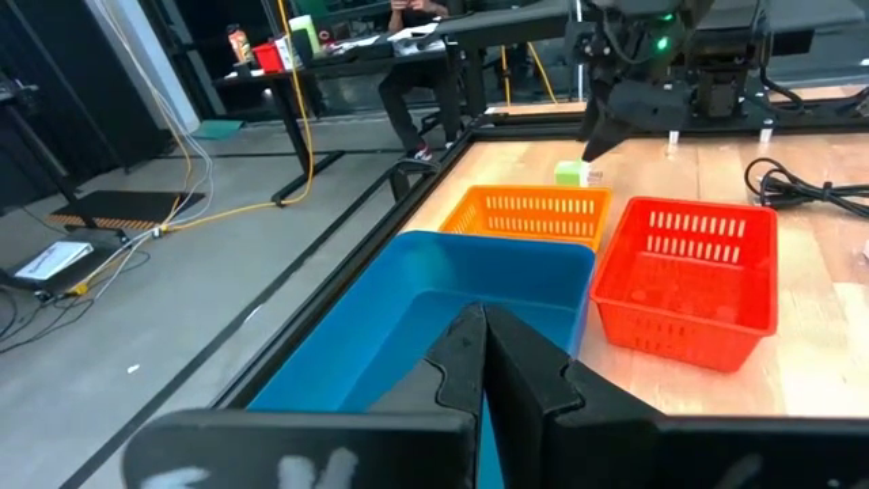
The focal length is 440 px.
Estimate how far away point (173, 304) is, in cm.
211.9
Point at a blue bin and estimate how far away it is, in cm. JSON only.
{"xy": [436, 272], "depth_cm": 43.4}
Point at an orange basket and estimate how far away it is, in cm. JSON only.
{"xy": [523, 212], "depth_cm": 49.4}
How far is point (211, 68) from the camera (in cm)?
425.6
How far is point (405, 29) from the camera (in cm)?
231.3
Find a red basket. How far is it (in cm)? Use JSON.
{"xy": [686, 280], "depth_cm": 39.0}
